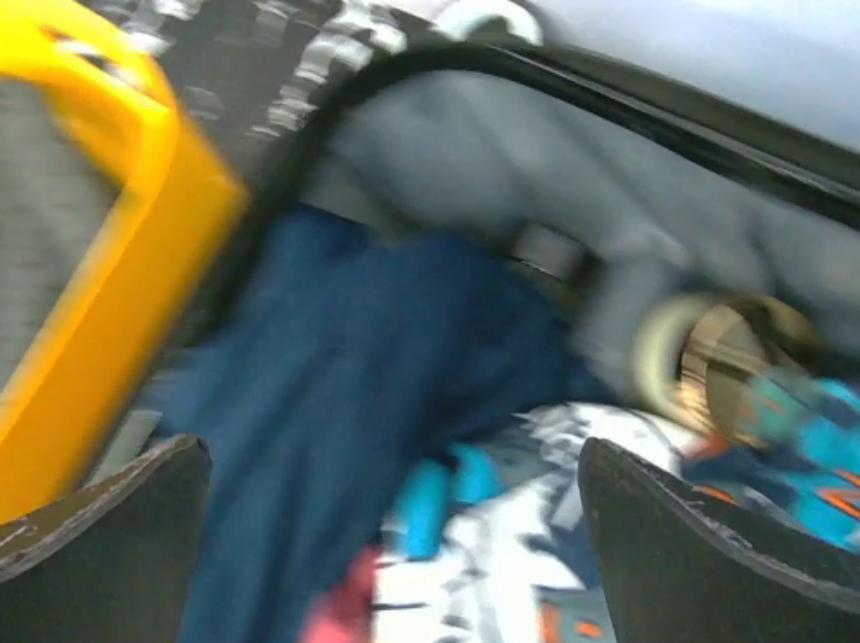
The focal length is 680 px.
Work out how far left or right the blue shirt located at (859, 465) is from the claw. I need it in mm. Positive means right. 176
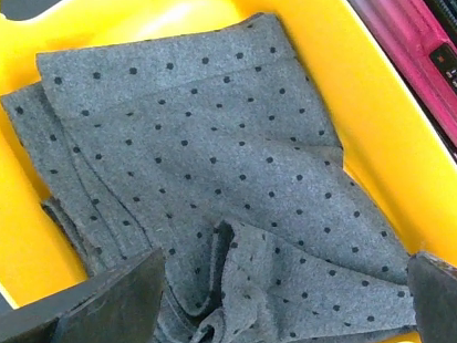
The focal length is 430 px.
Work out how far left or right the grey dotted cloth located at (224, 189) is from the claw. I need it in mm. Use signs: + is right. -43
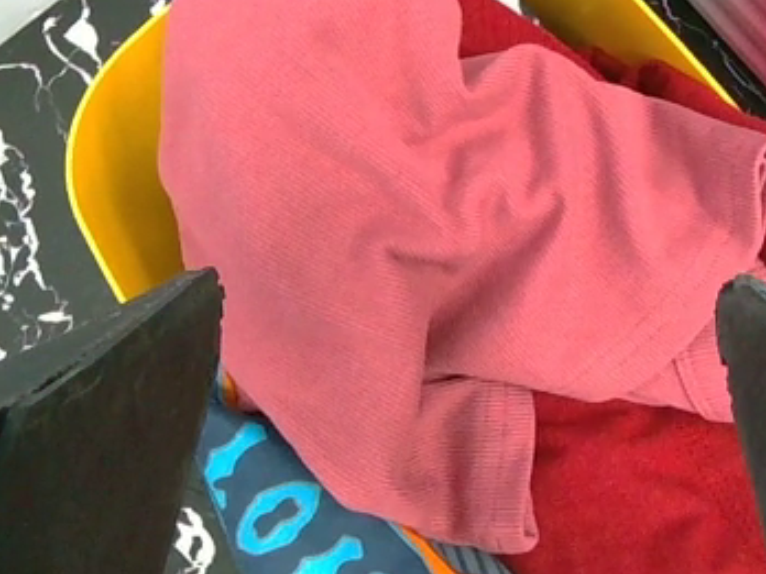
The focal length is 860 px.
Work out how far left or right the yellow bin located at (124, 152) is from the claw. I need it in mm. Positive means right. -135
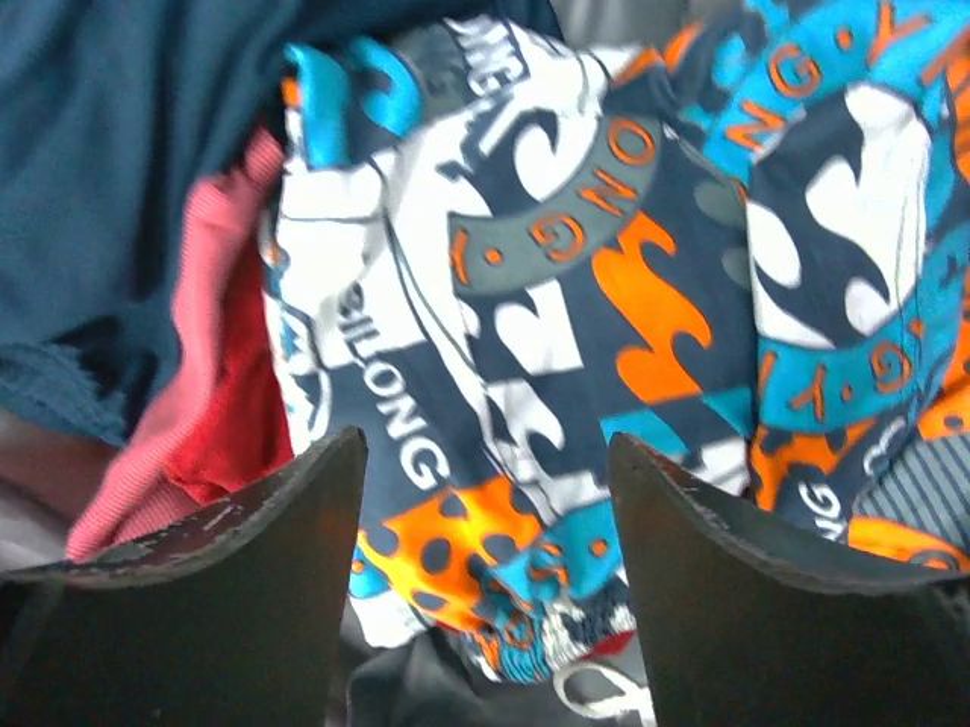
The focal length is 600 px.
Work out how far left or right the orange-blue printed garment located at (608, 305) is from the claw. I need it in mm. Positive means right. 46
